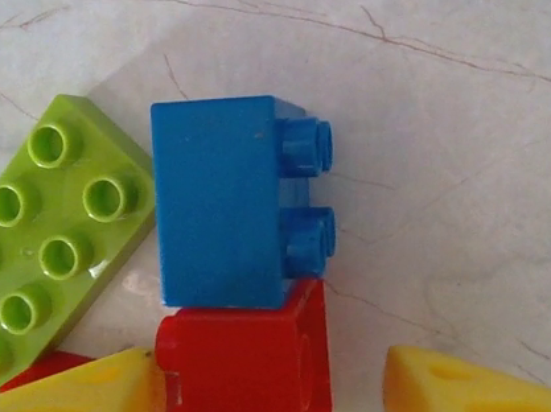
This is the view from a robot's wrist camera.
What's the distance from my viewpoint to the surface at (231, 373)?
Somewhere near 7.8 cm.
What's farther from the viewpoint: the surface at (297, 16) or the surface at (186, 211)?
The surface at (297, 16), I'd say.
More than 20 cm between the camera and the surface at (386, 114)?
No.
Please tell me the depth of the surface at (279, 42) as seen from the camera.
Roughly 10.3 cm from the viewpoint.
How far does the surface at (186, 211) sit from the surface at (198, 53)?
approx 4.3 cm
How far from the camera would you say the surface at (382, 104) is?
10.0 cm, roughly.
